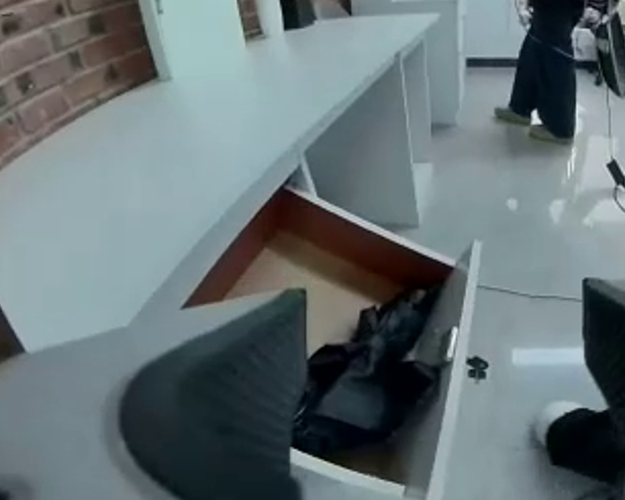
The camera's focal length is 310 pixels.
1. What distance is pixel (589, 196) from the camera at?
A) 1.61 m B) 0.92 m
B
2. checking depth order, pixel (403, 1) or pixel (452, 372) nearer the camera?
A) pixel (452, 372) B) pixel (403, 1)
A
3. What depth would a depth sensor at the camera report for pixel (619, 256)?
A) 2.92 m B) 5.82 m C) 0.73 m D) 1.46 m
C
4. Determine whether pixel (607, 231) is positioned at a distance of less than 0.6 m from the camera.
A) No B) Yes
A
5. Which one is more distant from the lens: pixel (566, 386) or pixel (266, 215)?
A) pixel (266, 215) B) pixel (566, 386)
B
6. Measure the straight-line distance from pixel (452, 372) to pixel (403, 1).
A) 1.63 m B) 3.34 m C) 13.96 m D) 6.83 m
A
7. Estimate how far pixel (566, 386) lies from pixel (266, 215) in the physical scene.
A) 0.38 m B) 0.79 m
B
